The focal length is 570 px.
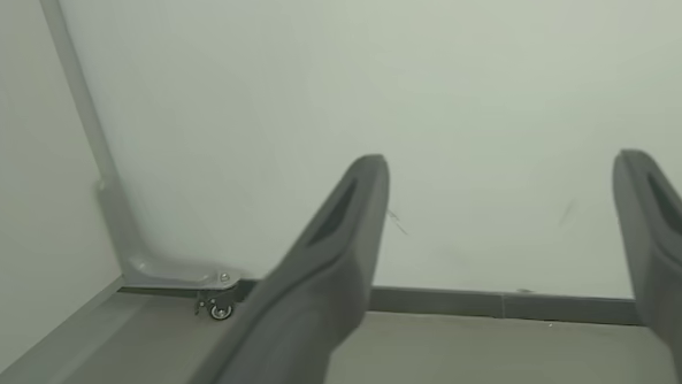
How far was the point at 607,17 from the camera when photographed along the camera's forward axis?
0.64 m

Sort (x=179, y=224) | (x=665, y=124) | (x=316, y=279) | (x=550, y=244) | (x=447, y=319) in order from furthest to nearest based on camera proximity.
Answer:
(x=179, y=224), (x=447, y=319), (x=550, y=244), (x=665, y=124), (x=316, y=279)

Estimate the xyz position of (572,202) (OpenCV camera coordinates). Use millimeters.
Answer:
(324, 15, 761)

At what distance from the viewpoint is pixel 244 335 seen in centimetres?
8.0

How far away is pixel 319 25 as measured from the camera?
80.6cm

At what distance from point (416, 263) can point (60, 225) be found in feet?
1.81

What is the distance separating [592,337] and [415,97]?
450 millimetres

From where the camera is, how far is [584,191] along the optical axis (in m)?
0.75

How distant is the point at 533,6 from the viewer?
26.42 inches

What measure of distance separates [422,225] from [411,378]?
22.7 cm

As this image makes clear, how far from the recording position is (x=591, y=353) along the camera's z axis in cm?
78.3

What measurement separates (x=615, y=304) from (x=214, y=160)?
0.67m

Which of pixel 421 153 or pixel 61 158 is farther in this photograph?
pixel 61 158

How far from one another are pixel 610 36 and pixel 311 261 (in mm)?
674

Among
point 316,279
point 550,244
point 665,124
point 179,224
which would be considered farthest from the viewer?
point 179,224

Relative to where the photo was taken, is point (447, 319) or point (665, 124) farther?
point (447, 319)

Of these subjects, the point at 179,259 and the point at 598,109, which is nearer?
the point at 598,109

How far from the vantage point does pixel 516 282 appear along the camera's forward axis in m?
0.86

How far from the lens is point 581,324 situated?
2.755 ft

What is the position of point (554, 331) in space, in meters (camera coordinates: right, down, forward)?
(0.330, 0.219, 0.840)

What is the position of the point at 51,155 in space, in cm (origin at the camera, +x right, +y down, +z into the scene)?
(-42.6, -5.4, 97.9)

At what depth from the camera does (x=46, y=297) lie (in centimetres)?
96.0

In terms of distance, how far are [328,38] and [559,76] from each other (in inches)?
12.52
